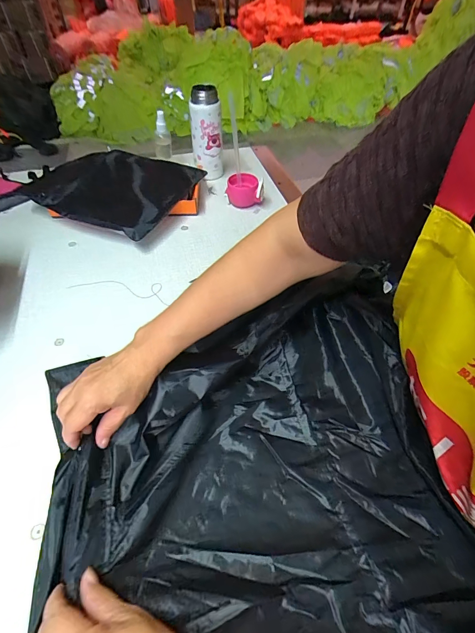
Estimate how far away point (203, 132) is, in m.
0.721
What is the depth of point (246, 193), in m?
0.694
